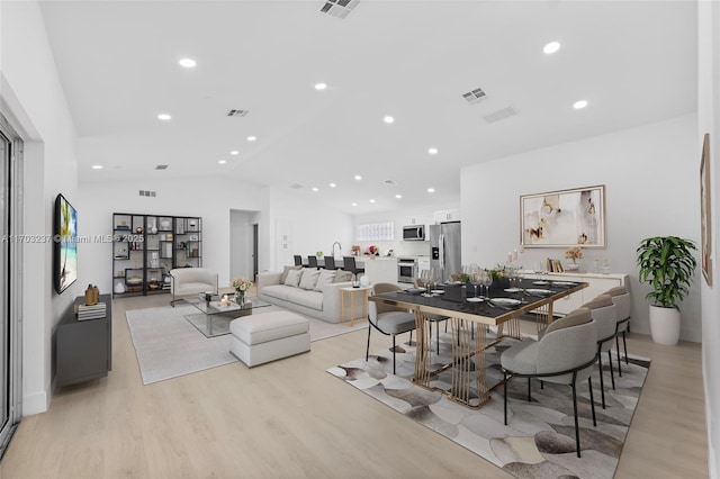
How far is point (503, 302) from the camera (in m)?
2.514
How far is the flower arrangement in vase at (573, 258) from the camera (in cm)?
476.6
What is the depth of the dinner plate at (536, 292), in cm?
302.1
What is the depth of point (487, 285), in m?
2.789
